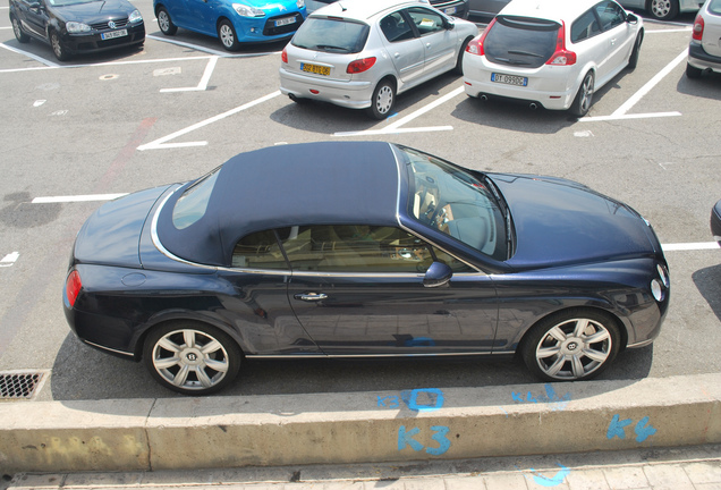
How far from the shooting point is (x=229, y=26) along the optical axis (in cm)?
1330

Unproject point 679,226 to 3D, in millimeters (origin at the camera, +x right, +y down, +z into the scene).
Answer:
(3246, -190, 6539)

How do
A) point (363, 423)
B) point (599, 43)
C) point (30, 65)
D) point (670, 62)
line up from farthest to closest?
point (30, 65), point (670, 62), point (599, 43), point (363, 423)

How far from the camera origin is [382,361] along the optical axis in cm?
456

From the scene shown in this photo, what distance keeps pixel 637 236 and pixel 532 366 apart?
1253 millimetres

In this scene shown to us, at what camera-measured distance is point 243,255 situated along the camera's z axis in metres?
4.33

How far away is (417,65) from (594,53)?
263 cm

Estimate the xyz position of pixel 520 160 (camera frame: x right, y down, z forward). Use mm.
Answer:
(2051, -1080, 8219)

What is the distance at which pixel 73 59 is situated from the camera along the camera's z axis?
1366 centimetres

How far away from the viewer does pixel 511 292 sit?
14.0ft

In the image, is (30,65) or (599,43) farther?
(30,65)

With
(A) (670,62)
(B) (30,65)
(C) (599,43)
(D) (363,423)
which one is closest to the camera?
(D) (363,423)

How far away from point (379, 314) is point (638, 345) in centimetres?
187

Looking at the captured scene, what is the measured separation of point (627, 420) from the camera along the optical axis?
13.5 feet

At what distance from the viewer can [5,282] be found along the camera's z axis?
6.03 m

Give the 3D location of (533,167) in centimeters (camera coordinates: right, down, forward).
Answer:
(216, -97, 802)

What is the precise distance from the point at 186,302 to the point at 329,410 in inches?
46.6

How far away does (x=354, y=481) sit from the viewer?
4.11 meters

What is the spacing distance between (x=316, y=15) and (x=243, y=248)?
6535 mm

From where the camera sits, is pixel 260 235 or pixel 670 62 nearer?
pixel 260 235

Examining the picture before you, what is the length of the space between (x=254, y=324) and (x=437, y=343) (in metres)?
1.26

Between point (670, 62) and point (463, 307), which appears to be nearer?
point (463, 307)

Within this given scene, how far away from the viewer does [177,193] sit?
5.23 meters
